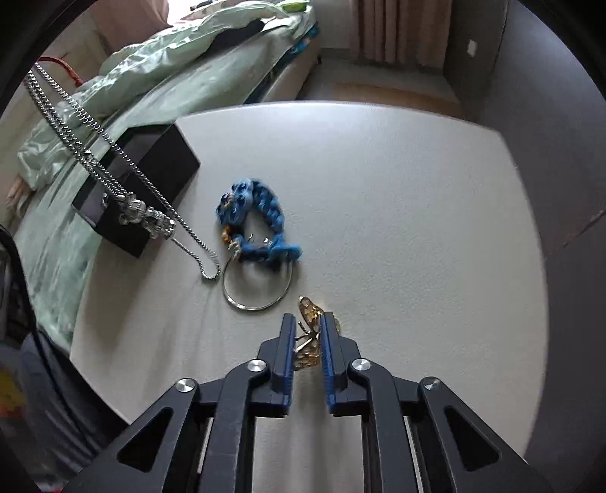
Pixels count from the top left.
Prompt: closer to camera: the surface at x=149, y=252 or the surface at x=419, y=102? Return JSON.
Response: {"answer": "surface at x=149, y=252"}

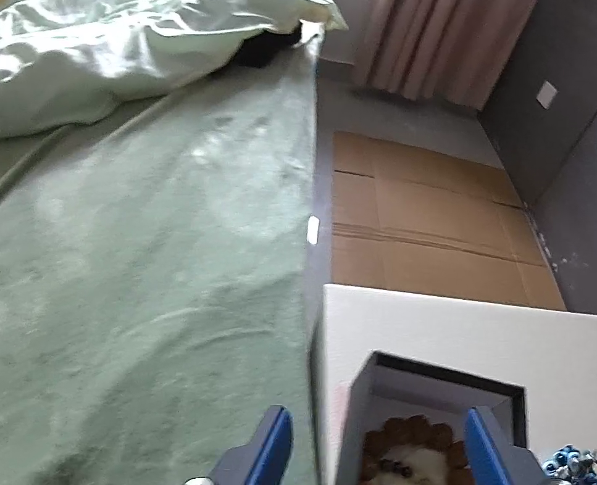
Prompt: closer to camera: the surface at x=227, y=410 or the surface at x=379, y=48? Return JSON.
Response: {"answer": "surface at x=227, y=410"}

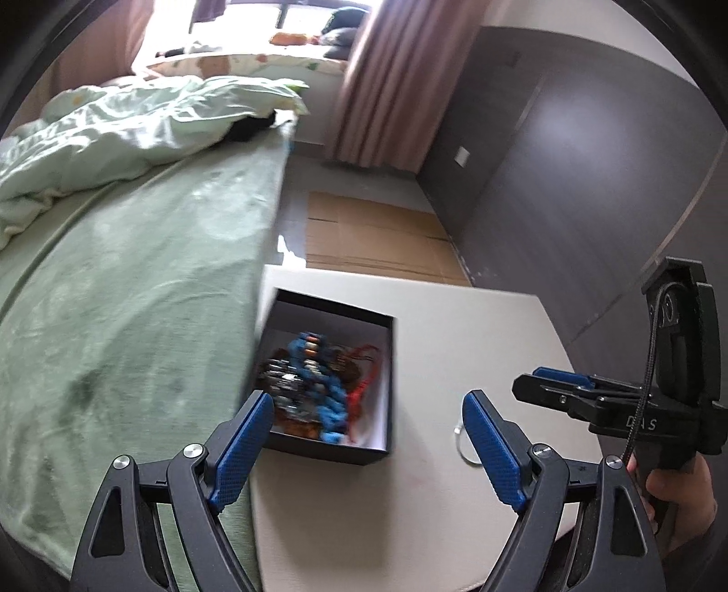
Prompt: closer to camera: the surface at x=520, y=243 or the surface at x=517, y=413? Return JSON.
Response: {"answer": "surface at x=517, y=413"}

